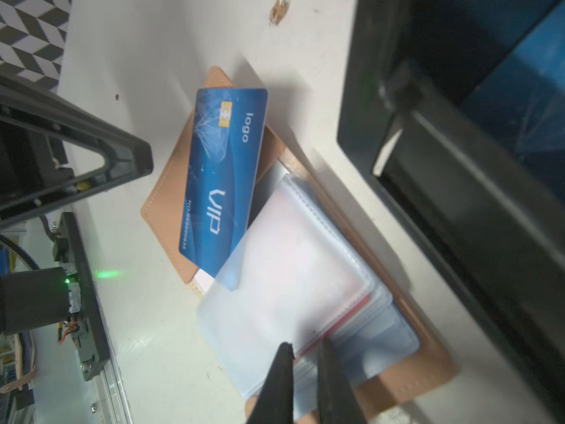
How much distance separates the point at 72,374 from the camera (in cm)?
33.6

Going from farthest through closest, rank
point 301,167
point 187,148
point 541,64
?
point 187,148 > point 301,167 > point 541,64

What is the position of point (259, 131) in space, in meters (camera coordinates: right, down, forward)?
(-0.009, -0.032, 0.103)

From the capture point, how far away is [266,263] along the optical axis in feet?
0.345

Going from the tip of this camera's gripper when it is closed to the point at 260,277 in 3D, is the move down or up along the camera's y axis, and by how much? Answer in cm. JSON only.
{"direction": "up", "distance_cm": 2.6}

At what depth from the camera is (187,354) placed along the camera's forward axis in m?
0.163

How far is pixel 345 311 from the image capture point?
0.283 feet

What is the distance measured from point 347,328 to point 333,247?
0.028m

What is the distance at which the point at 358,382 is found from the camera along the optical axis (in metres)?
0.087

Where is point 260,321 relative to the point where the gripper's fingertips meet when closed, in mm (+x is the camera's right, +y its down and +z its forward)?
(-12, -7, 15)

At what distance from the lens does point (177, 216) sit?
0.154m

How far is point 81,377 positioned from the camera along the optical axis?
12.47 inches

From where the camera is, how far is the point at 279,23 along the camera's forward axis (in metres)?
0.114

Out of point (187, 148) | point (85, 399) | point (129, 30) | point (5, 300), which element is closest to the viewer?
point (187, 148)

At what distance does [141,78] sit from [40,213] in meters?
0.128

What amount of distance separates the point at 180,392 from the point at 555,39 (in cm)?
24.6

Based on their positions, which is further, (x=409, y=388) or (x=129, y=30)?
(x=129, y=30)

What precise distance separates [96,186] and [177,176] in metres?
0.042

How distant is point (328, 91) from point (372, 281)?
0.072 metres

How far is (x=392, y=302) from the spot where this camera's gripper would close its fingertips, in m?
0.046

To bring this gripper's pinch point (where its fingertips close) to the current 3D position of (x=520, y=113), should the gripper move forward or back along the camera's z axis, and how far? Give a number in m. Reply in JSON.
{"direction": "back", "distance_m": 0.026}

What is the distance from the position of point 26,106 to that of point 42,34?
0.431 m

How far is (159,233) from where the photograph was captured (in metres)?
0.165

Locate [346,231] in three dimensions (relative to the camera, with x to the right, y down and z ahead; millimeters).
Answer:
(26, 8, 95)

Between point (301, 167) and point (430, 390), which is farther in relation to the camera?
point (301, 167)

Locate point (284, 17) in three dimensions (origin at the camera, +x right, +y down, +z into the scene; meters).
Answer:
(0.001, -0.084, 0.113)
